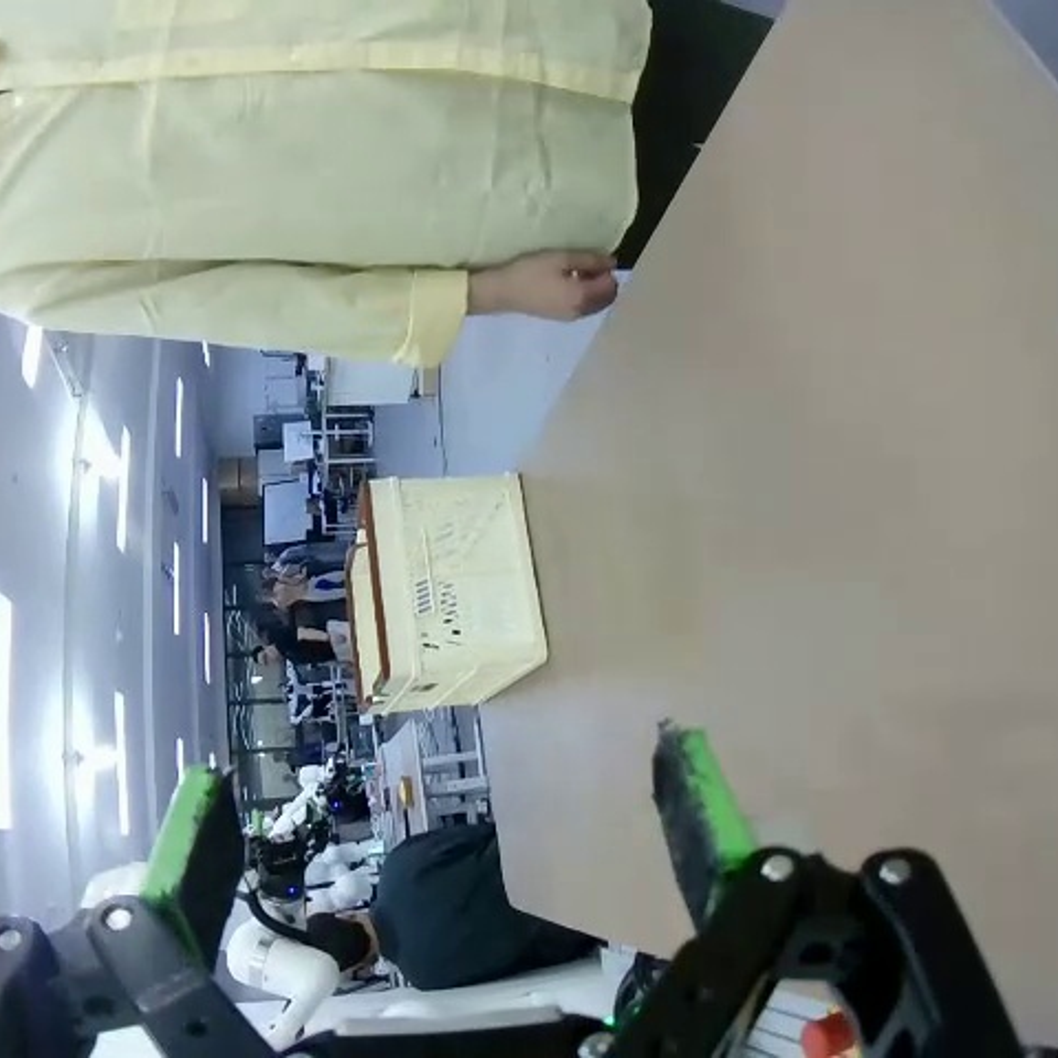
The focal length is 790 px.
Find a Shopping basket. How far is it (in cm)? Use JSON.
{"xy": [444, 583], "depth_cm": 94.9}
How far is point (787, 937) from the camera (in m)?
0.089
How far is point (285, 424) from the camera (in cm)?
552.9
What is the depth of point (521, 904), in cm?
111.9
